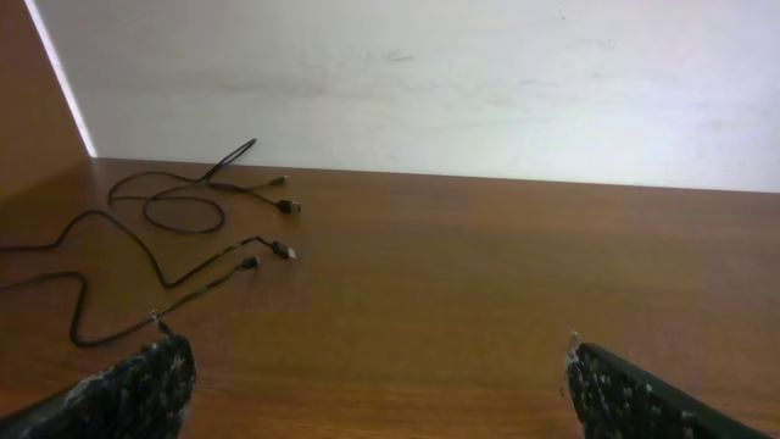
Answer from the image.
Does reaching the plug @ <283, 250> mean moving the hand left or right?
left
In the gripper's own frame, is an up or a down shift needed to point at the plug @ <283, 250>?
down
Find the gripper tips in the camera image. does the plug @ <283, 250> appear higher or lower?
higher
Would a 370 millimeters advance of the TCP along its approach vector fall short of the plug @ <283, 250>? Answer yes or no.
no
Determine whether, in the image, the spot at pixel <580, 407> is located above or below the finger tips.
below
